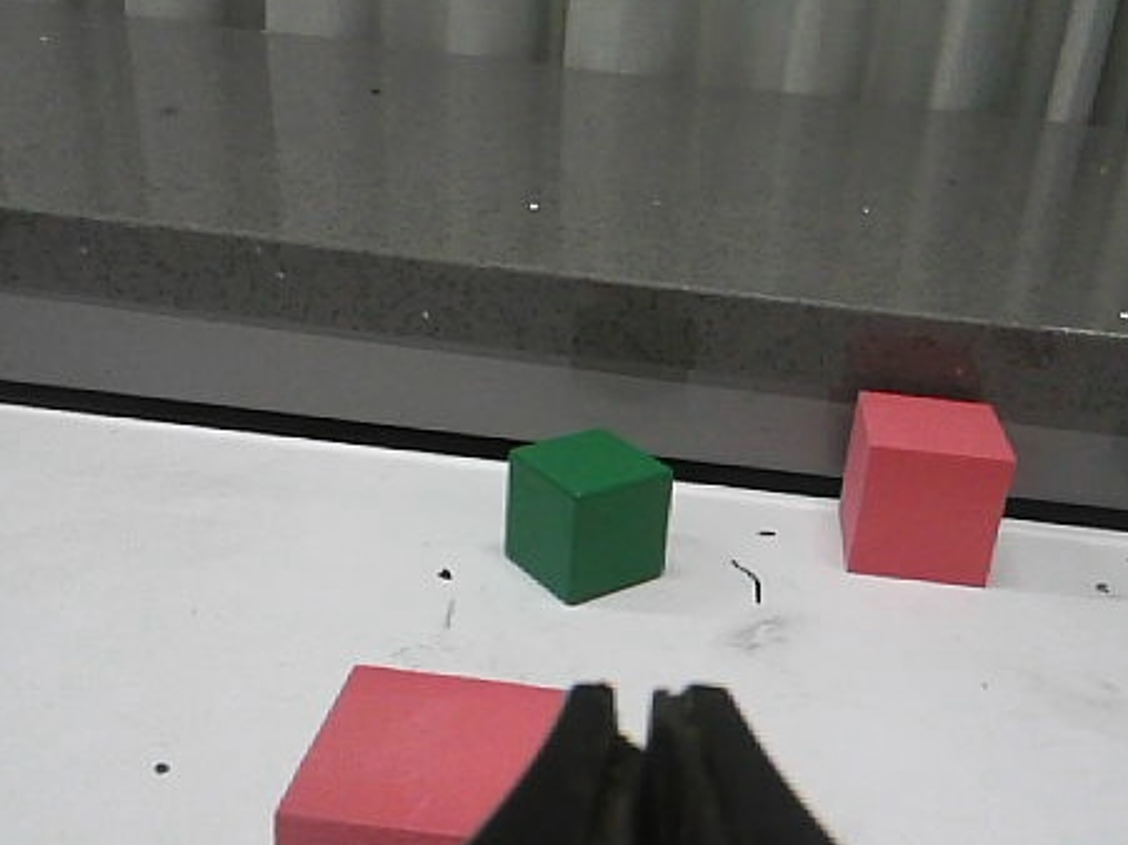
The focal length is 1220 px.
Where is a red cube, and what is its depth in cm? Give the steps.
Position in the image: (929, 468)
Edge pixels: (917, 579), (937, 398)
Size in pixels = sqrt((937 - 917)**2 + (579 - 398)**2) = 182 px
Actual size ~ 8.1 cm
Distance = focal length * actual size / size in pixels = 1220 * 8.1 / 182 = 54.3 cm
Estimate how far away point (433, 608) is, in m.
0.465
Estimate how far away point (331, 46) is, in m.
1.076
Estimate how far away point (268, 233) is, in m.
0.555
